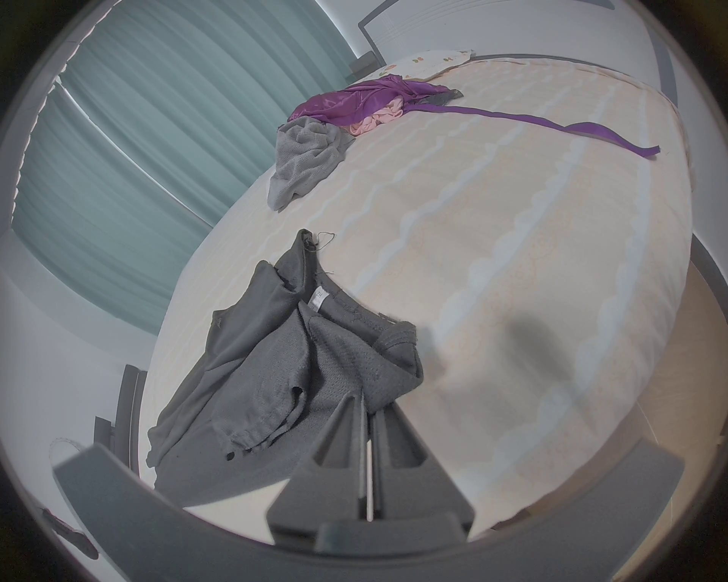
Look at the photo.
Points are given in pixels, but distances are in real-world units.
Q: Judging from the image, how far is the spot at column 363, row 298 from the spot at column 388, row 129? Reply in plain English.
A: Roughly 375 mm.
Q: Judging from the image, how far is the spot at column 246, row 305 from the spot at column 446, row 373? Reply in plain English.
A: Roughly 222 mm.
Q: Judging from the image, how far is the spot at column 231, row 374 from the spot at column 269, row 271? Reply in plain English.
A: Roughly 123 mm.
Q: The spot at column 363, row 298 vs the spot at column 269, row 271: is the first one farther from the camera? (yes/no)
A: No.
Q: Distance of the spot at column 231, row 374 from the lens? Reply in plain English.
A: It's 176 mm away.
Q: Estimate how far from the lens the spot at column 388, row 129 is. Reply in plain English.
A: It's 324 mm away.
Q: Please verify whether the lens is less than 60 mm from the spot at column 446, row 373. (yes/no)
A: No.
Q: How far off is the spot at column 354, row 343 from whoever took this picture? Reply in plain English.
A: It's 113 mm away.
